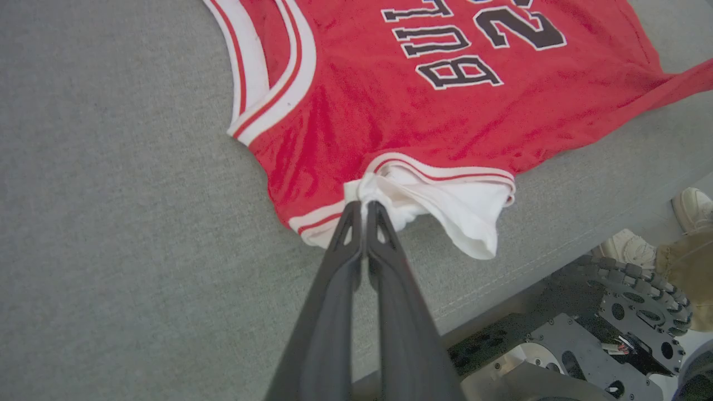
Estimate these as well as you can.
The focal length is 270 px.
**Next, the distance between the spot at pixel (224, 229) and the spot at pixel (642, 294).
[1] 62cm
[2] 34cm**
1

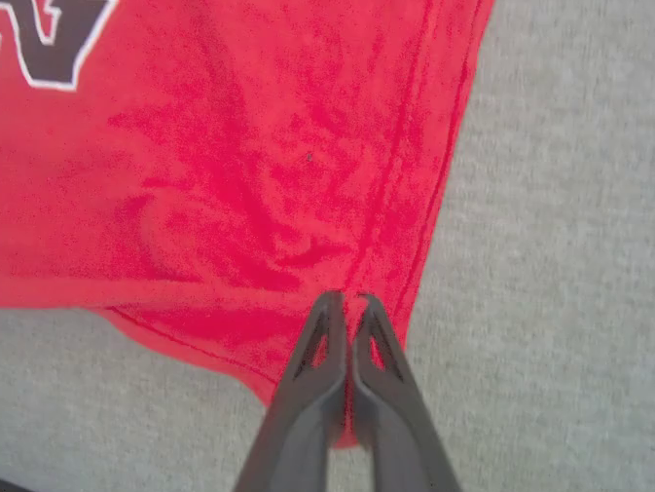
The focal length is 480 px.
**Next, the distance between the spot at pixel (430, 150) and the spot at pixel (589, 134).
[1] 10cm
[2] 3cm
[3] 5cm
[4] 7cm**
3

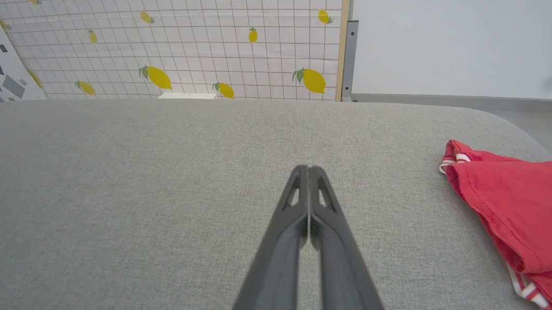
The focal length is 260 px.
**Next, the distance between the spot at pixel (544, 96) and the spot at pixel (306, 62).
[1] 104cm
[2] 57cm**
1

